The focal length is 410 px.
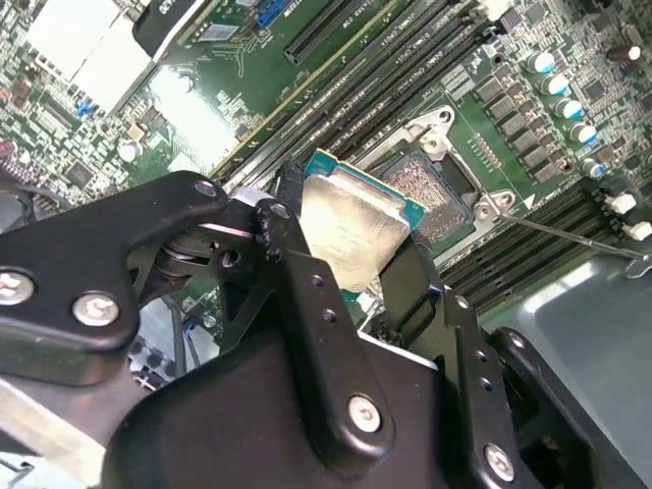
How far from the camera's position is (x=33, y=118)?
20.1 centimetres

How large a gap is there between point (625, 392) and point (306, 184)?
0.162 metres

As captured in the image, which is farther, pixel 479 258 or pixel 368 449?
pixel 479 258

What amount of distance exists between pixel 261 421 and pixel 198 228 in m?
0.051

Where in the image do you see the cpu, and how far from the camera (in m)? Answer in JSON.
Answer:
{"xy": [351, 230], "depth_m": 0.144}

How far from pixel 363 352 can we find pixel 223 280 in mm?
48

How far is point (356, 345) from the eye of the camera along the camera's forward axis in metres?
0.074

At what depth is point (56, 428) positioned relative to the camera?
0.174ft

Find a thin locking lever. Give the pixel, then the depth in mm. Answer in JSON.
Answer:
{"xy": [587, 241], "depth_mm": 215}

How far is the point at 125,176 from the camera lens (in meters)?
0.213

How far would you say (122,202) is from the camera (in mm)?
83

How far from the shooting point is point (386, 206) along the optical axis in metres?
0.140

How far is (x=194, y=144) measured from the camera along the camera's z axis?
204mm

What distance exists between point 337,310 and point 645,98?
195 mm

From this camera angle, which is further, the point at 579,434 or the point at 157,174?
the point at 157,174

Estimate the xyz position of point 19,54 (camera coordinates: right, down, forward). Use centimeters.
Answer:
(-14.2, -8.8, 18.7)

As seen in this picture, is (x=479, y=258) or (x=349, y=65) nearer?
(x=349, y=65)

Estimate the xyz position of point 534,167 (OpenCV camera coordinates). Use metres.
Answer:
(0.105, -0.037, 0.200)

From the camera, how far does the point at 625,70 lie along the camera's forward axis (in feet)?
0.589
